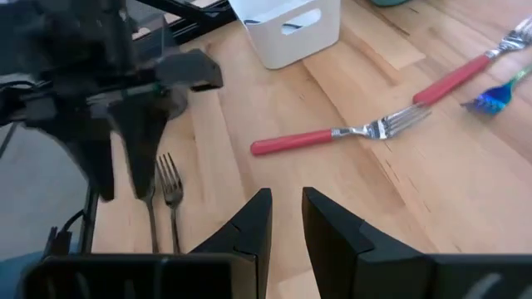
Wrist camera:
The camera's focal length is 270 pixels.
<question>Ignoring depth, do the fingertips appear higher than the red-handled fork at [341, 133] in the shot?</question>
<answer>no</answer>
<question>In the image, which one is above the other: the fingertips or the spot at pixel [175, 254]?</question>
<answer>the fingertips</answer>
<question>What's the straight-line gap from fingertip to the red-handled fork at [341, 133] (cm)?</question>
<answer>20.9</answer>
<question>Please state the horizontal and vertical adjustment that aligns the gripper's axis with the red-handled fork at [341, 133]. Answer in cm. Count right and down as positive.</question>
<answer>(7.5, 3.1)</answer>
